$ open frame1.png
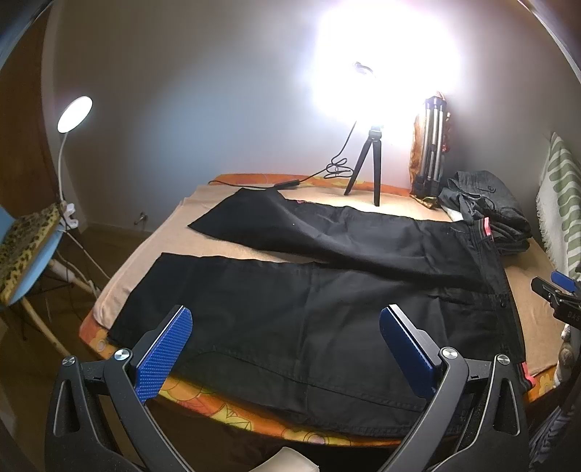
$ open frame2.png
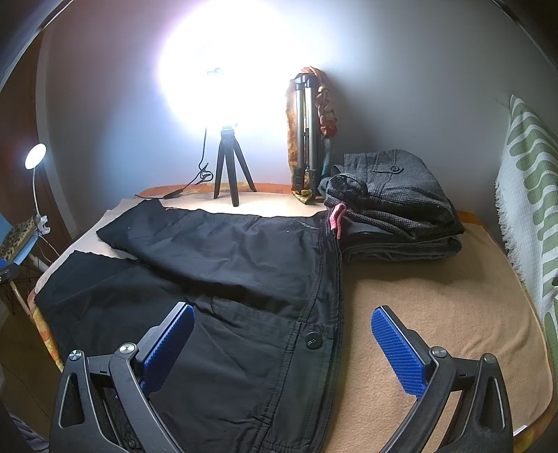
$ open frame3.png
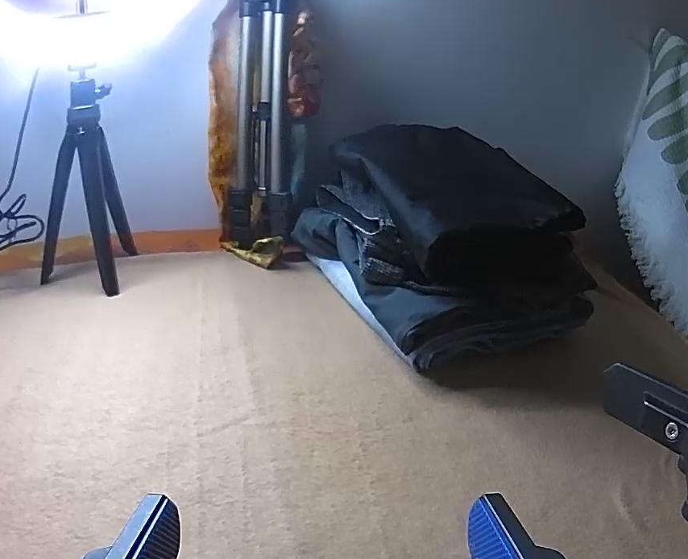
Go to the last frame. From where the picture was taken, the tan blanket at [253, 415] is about 32 cm away.
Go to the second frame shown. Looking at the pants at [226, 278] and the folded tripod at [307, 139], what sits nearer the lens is the pants.
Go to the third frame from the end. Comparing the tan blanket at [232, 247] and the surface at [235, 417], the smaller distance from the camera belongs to the surface at [235, 417].
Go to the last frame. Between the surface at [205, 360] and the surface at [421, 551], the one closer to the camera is the surface at [421, 551].
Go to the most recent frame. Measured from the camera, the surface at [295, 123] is 53 cm away.
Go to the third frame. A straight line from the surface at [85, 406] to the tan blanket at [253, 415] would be 12 cm long.
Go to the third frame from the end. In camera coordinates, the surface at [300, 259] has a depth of 36 cm.
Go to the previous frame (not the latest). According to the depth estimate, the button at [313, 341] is 21 cm from the camera.
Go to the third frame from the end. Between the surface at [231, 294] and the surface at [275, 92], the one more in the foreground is the surface at [231, 294].
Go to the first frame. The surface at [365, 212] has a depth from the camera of 48 cm.
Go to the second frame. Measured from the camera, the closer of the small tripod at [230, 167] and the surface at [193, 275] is the surface at [193, 275].
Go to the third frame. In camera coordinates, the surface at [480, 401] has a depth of 37 cm.
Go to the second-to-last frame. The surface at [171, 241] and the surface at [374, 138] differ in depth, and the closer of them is the surface at [171, 241].
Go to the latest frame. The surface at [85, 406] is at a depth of 31 cm.
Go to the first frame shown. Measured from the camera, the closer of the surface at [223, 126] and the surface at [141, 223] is the surface at [223, 126].
